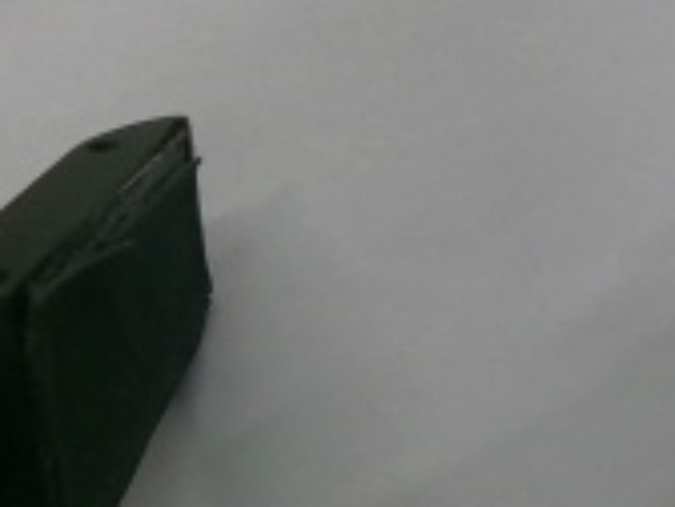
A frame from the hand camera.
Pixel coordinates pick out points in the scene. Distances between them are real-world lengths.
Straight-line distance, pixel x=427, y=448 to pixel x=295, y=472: 1.5 cm.
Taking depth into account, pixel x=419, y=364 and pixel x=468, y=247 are 1.6 cm apart.
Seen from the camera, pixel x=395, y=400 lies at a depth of 10.3 cm.
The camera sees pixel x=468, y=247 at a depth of 10.8 cm.
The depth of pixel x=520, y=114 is 11.4 cm.
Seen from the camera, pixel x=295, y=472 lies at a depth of 10.2 cm.
